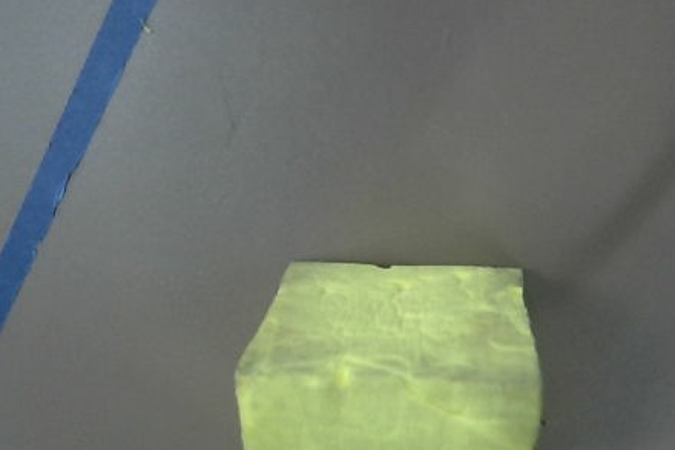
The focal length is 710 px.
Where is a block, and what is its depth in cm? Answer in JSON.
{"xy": [390, 389], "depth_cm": 13.5}
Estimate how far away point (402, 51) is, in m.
0.17
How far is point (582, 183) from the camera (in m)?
0.17
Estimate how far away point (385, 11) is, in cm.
16.8
